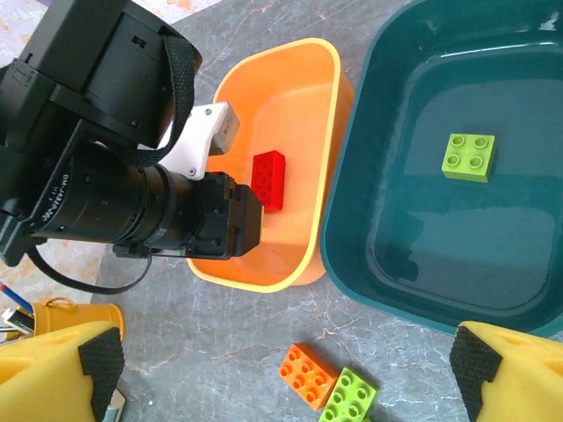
If every pixel's y is replaced by the image height minus y, which side of the orange brick seen at x=303, y=369 does the green brick seen at x=470, y=153 land on, left or right?
A: right B: left
Answer: A
Suppose the orange brick seen at x=303, y=369 and the green brick seen at x=470, y=153 switched positions. On which side of the orange brick seen at x=303, y=369 would the green brick seen at x=470, y=153 then be, left or right?
A: right B: left
Answer: B
